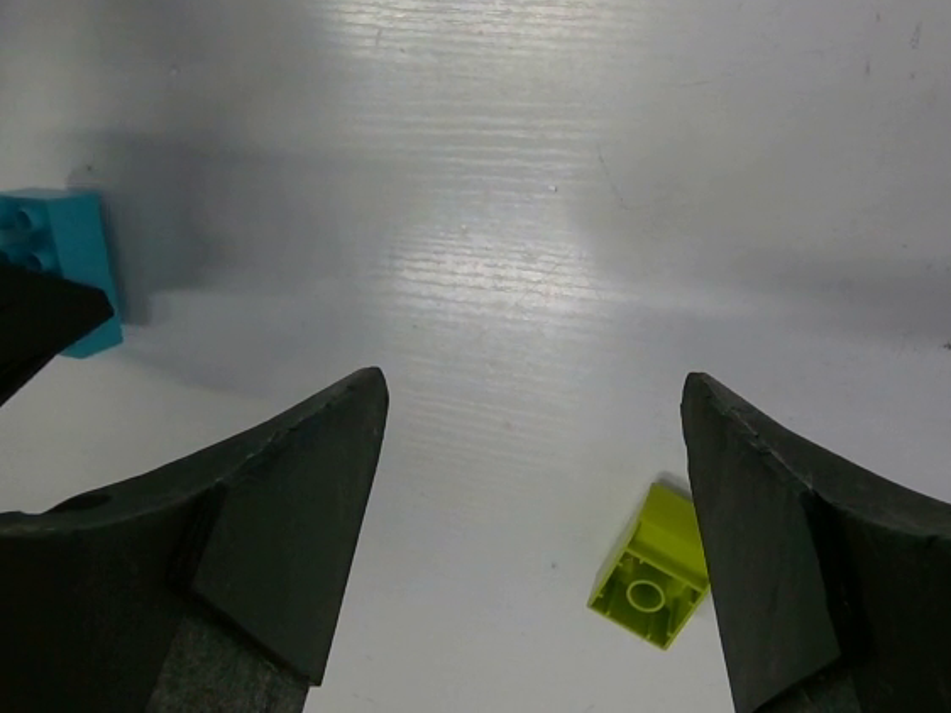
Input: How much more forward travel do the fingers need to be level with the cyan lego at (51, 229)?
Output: The remaining forward travel before the fingers are even with the cyan lego at (51, 229) is 9.5 centimeters.
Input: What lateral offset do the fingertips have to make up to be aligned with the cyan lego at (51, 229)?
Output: I need to move sideways to line up with the cyan lego at (51, 229), and the move is 18.3 centimeters left.
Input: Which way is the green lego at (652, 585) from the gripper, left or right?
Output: To reach the green lego at (652, 585), the hand has to go right.
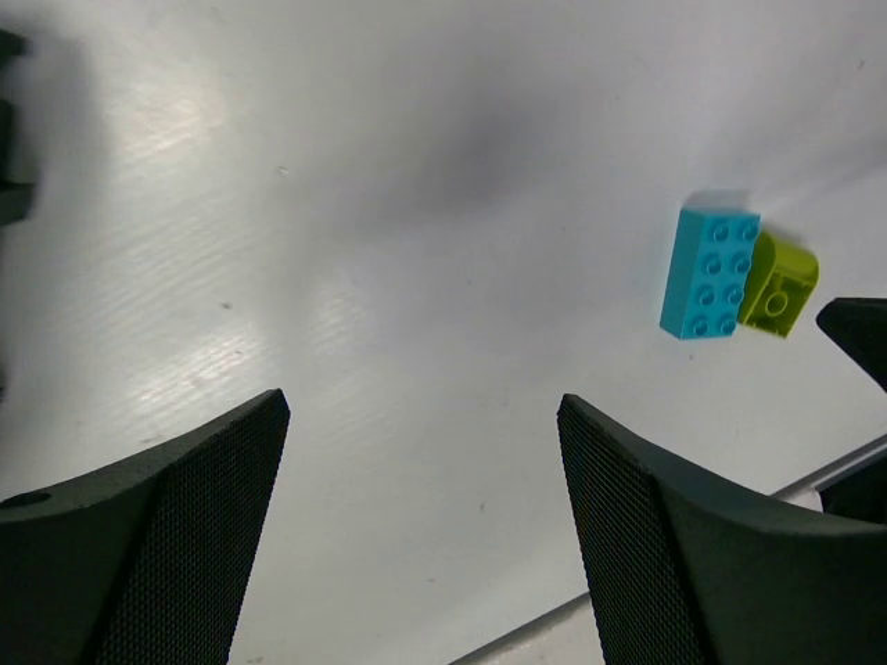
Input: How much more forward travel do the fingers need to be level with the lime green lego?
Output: The remaining forward travel before the fingers are even with the lime green lego is 11.2 centimeters.
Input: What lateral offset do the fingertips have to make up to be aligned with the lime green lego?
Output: I need to move sideways to line up with the lime green lego, and the move is 17.3 centimeters right.
